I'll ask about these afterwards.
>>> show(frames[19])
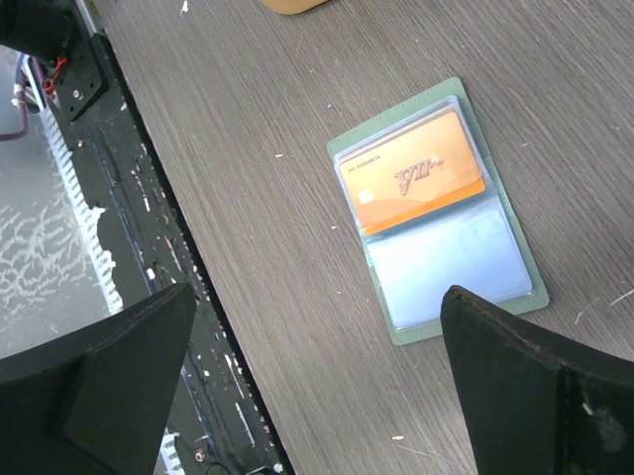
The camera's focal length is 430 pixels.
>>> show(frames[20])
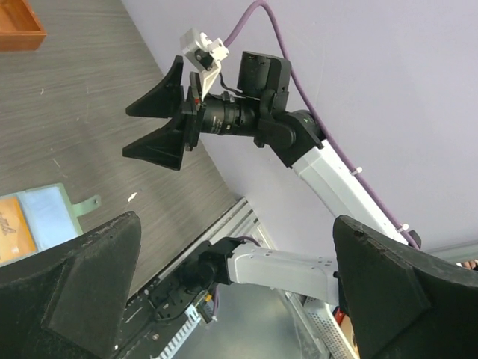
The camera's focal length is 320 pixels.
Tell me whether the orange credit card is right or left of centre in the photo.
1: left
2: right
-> 1: left
